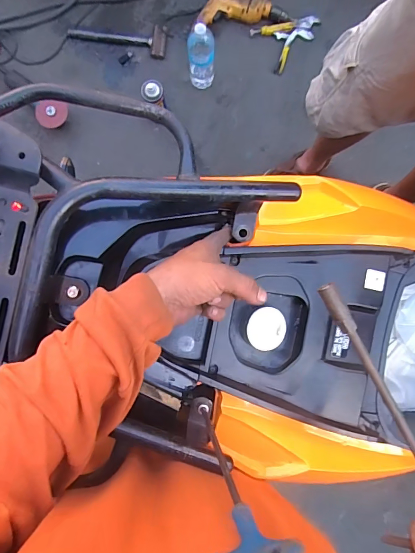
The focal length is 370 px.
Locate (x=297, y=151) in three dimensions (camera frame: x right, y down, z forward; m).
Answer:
(0.298, -0.416, 1.227)

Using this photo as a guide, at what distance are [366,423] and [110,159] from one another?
105.5 centimetres

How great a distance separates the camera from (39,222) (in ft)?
1.067

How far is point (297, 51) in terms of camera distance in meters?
1.173

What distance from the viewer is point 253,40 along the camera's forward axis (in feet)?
3.846

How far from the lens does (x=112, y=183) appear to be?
337mm

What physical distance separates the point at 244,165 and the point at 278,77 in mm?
298

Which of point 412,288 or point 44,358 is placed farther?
point 412,288

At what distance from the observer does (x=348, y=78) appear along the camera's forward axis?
2.063 feet

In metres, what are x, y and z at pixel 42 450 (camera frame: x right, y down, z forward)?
(-0.120, 0.127, 0.268)

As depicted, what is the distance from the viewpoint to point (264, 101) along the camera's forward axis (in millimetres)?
1215

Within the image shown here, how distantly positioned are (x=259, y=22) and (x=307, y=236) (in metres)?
1.018

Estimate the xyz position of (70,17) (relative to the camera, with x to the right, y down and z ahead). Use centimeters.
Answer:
(-43.2, -82.1, 116.9)

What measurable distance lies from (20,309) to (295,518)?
32.5cm

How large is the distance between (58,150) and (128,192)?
1010 millimetres

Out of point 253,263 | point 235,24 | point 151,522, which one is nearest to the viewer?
point 151,522

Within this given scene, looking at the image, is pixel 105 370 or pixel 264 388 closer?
pixel 105 370

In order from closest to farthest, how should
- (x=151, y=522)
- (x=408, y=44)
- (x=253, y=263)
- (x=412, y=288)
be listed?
(x=151, y=522) < (x=253, y=263) < (x=408, y=44) < (x=412, y=288)

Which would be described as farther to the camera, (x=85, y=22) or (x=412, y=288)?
(x=85, y=22)

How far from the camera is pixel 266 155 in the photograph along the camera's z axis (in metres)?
1.230

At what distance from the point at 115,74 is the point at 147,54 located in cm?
12.1

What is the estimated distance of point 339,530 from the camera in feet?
4.010

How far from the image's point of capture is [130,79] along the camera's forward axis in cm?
120.4
